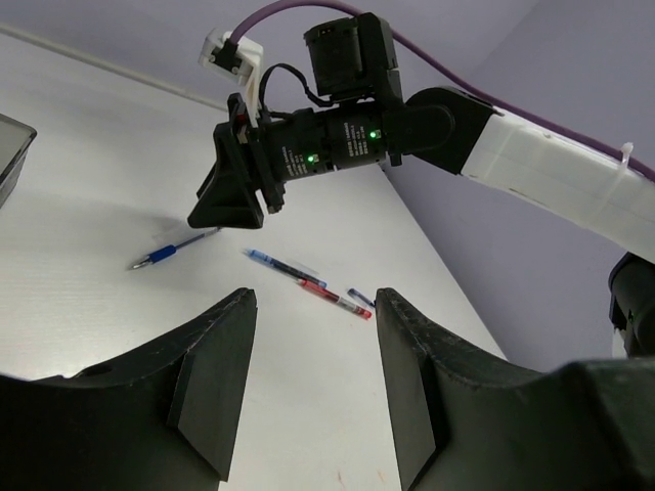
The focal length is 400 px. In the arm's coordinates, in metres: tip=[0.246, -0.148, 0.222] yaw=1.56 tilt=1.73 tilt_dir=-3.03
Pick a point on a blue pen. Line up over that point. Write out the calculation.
Blue pen: at (160, 255)
Going straight down, the gripper lands at: (120, 485)
Error right in the picture: about -0.044 m (as if seen from straight overhead; perspective puts the point's pixel right of the landing spot)
Error up in the picture: about 0.194 m
Picture right, in the arm's axes = (cos(yaw), sin(yaw)) = (cos(1.56), sin(1.56)) = (0.011, 1.000)
Picture up, in the arm's axes = (-sin(yaw), cos(yaw)) = (-1.000, 0.011)
Move = error right * picture right + error up * picture up = -0.044 * (0.011, 1.000) + 0.194 * (-1.000, 0.011) = (-0.194, -0.042) m
New position = tip + move = (0.246, -0.148) + (-0.194, -0.042) = (0.052, -0.190) m
Distance to move = sqrt((-0.194)^2 + (-0.042)^2) = 0.198 m
Already lined up (within 0.02 m)? 0.198 >= 0.02, so no
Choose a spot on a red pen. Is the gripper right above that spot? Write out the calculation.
Red pen: at (308, 285)
Going straight down, the gripper lands at: (120, 485)
Error right in the picture: about 0.132 m
Error up in the picture: about 0.263 m
Picture right, in the arm's axes = (cos(yaw), sin(yaw)) = (cos(1.56), sin(1.56)) = (0.011, 1.000)
Picture up, in the arm's axes = (-sin(yaw), cos(yaw)) = (-1.000, 0.011)
Move = error right * picture right + error up * picture up = 0.132 * (0.011, 1.000) + 0.263 * (-1.000, 0.011) = (-0.262, 0.135) m
New position = tip + move = (0.246, -0.148) + (-0.262, 0.135) = (-0.016, -0.013) m
Distance to move = sqrt((-0.262)^2 + 0.135^2) = 0.295 m
Lined up (within 0.02 m)? 0.295 >= 0.02, so no
